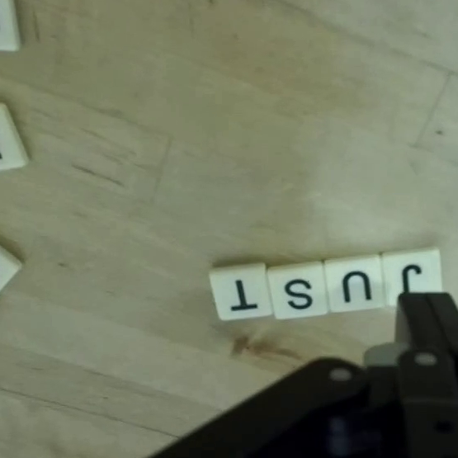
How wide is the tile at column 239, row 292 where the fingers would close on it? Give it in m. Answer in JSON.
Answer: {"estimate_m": 0.018}
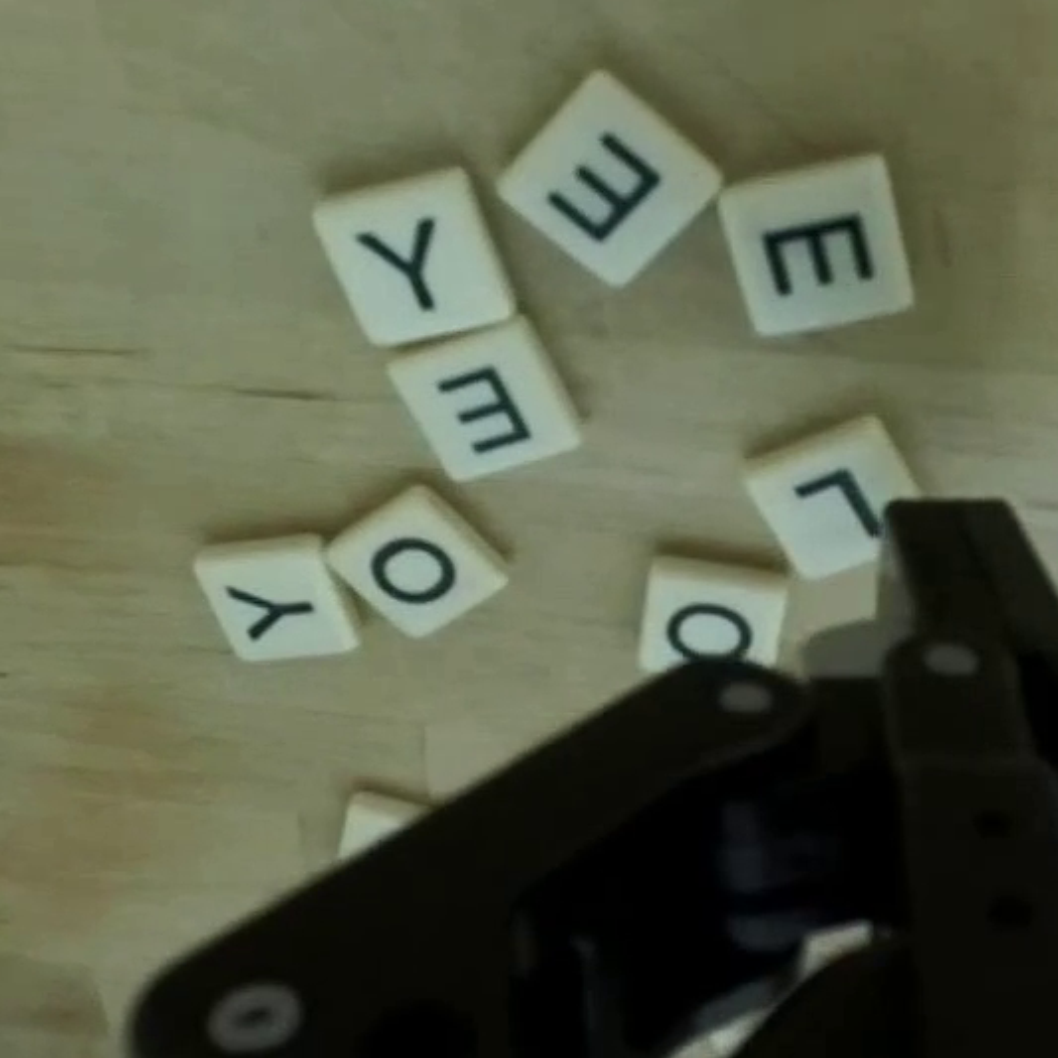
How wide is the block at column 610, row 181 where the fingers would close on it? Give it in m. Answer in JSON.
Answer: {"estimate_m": 0.019}
